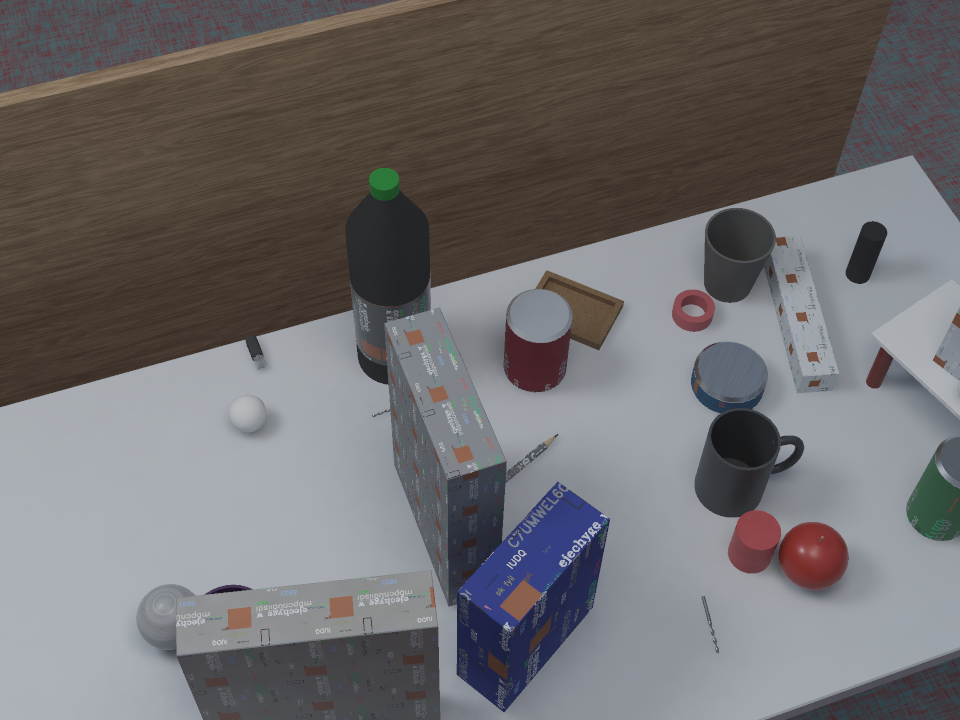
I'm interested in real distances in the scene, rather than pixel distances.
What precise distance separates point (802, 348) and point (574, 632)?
17.22 inches

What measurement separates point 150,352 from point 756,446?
32.20 inches

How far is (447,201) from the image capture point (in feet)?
6.032

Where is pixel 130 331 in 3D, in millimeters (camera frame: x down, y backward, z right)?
(-37, -1827, -453)

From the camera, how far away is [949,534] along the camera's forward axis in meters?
1.525

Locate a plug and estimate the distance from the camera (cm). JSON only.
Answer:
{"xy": [255, 351], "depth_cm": 165.1}

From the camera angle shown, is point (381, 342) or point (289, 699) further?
point (381, 342)

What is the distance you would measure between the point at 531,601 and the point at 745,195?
3.205 ft

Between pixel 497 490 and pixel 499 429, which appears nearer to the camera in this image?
pixel 497 490

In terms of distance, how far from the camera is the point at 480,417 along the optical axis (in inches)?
51.13

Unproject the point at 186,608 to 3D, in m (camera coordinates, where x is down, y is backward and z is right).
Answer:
(0.207, -1.173, -0.244)

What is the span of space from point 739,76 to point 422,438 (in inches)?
30.73

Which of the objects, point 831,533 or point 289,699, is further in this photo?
point 831,533

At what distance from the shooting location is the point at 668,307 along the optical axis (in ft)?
5.623

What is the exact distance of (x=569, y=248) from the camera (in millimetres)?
2019

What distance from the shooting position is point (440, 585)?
1502 millimetres

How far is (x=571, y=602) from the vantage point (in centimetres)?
139.1

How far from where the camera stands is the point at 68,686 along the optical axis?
1.434 metres
